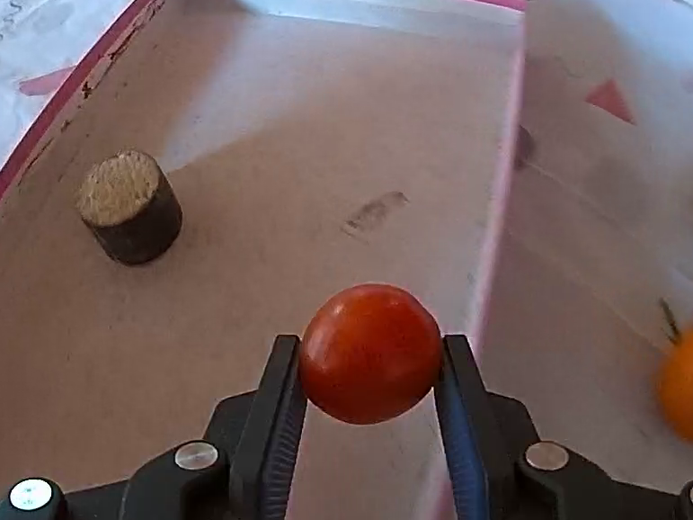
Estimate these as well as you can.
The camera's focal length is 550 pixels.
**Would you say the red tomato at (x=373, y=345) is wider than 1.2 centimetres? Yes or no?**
yes

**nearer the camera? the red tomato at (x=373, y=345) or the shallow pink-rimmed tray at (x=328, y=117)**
The nearer one is the red tomato.

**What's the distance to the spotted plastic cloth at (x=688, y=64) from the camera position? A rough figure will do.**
Roughly 25 centimetres.

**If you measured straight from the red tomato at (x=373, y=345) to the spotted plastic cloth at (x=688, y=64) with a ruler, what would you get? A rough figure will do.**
roughly 25 centimetres

